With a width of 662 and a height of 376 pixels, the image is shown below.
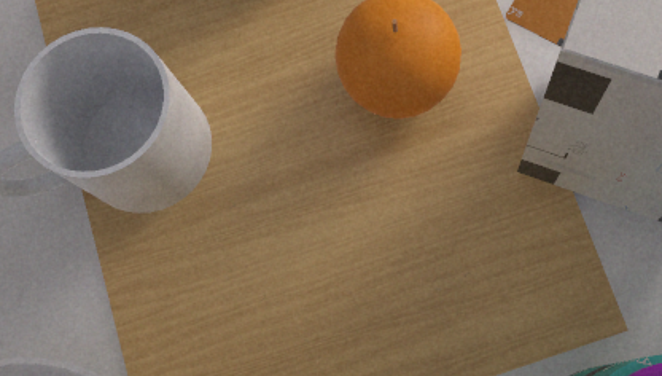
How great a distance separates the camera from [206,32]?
19.85 inches

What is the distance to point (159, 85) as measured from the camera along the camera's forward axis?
489mm

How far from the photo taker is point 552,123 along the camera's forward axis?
0.369 metres

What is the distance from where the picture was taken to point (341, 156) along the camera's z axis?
1.557 ft

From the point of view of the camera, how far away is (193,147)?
17.86 inches

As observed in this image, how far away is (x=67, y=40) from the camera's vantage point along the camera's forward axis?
0.426m

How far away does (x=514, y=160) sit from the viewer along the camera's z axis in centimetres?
46.2

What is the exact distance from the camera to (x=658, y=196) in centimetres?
40.6
